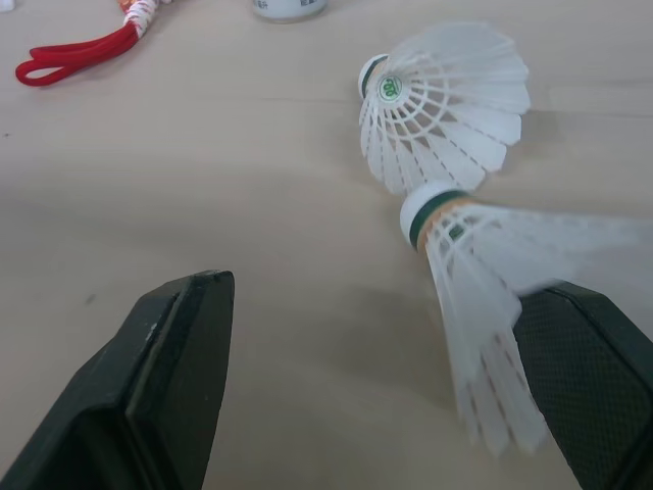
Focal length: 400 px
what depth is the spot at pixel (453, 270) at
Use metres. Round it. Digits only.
0.10
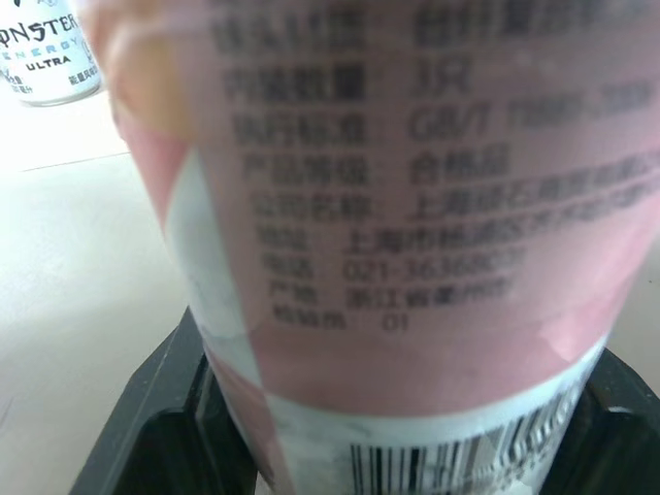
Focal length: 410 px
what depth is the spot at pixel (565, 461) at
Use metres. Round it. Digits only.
0.06
